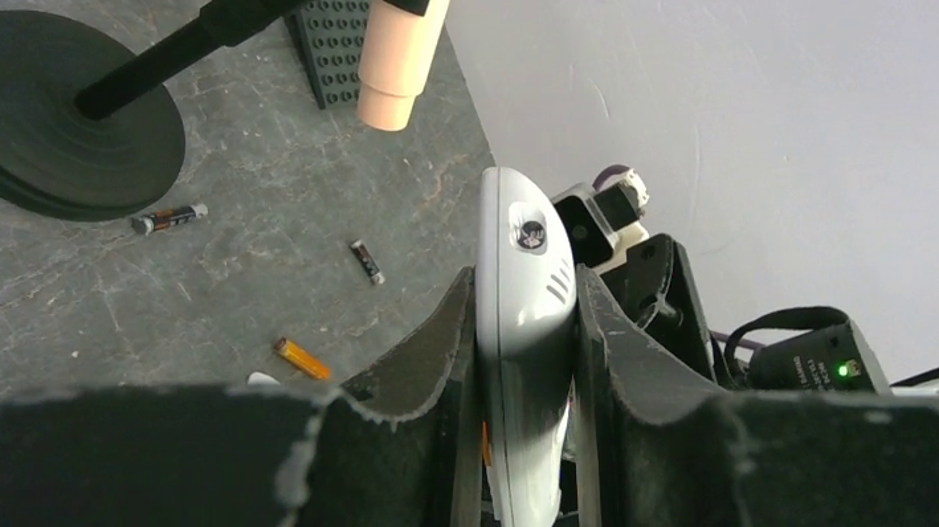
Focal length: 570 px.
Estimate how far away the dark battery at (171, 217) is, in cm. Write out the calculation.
Real span: about 4.2 cm
Edges: (134, 227), (206, 208)
Span in the image = sqrt((206 - 134)^2 + (227 - 208)^2) = 74 px
Distance from the camera = focal length * real span / span in the image = 570 * 4.2 / 74 = 32.4 cm
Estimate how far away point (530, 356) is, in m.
0.10
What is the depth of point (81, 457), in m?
0.03
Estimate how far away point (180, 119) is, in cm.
35.0
